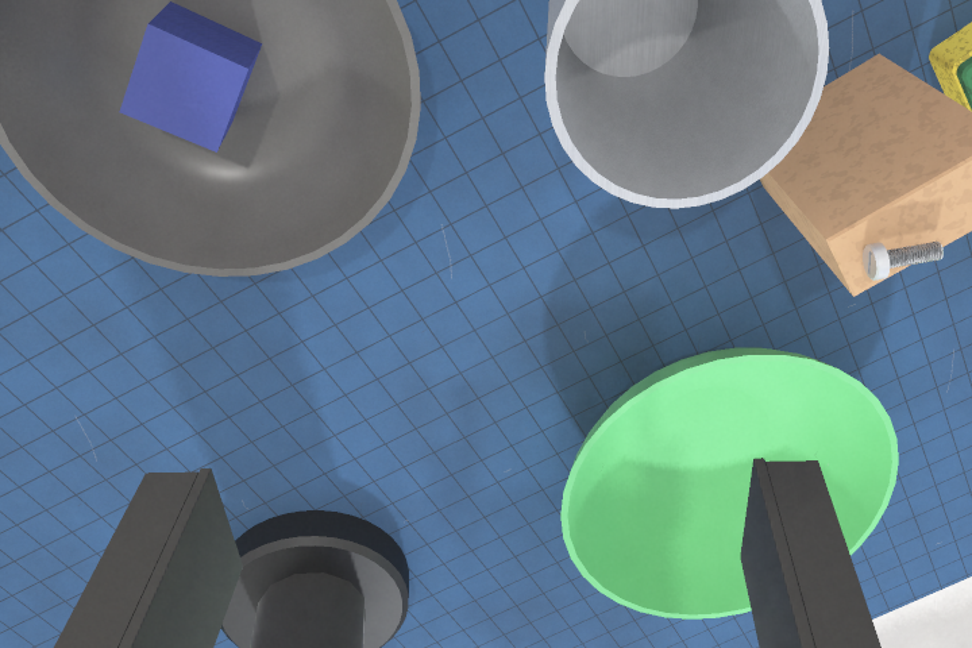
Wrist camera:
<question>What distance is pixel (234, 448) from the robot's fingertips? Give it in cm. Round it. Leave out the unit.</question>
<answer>33</answer>
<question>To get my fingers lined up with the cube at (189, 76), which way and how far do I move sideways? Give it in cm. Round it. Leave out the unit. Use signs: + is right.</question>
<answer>-11</answer>
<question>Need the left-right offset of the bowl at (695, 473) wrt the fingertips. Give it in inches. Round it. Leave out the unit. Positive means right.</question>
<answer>3</answer>
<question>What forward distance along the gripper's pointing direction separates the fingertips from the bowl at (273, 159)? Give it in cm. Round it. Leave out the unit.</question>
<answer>23</answer>
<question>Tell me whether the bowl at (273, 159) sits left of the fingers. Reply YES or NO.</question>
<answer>YES</answer>
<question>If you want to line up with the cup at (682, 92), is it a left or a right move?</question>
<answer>right</answer>
